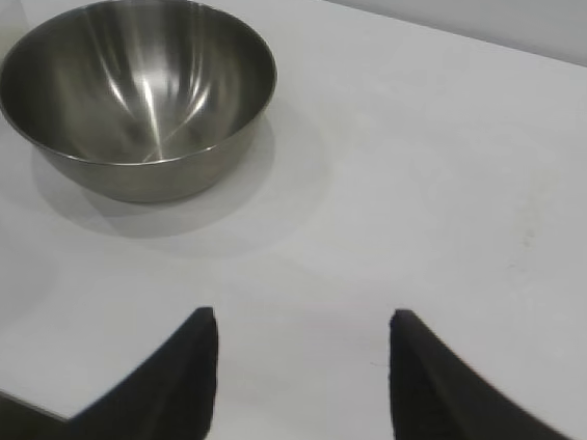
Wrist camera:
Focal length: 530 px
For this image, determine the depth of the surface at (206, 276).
Approx. 426 mm.
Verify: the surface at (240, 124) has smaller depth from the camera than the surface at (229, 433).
No.
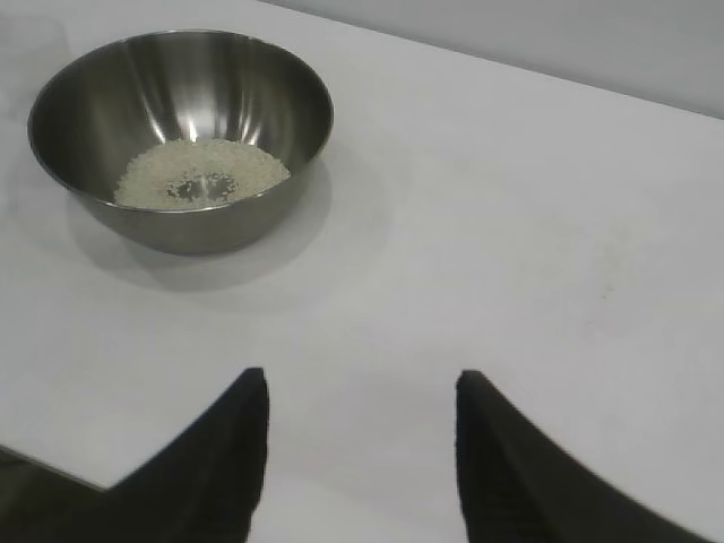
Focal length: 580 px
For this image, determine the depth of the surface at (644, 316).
Approx. 457 mm.
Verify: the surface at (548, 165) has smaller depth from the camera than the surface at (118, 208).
No.
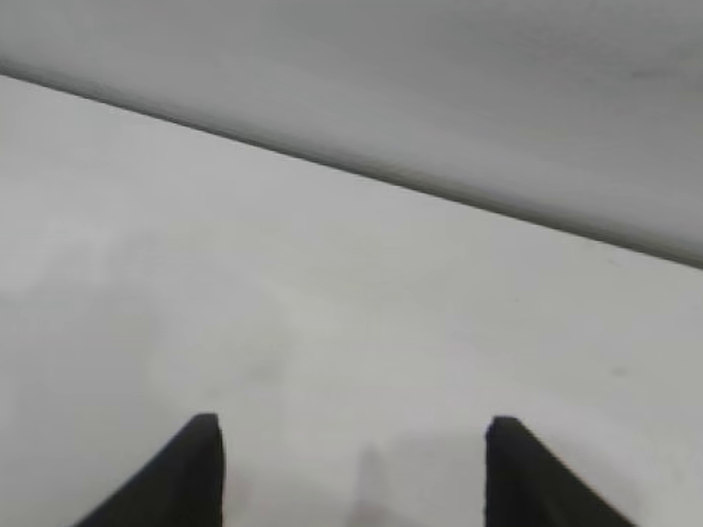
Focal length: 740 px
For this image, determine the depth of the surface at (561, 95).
Approx. 298 mm.
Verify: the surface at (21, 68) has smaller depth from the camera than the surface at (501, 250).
No.
